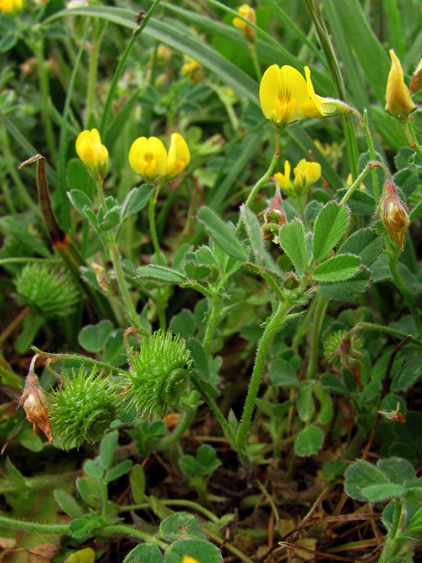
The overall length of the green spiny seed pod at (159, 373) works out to one centimetre.
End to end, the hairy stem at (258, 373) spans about two centimetres.
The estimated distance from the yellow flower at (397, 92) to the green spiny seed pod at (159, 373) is five centimetres.
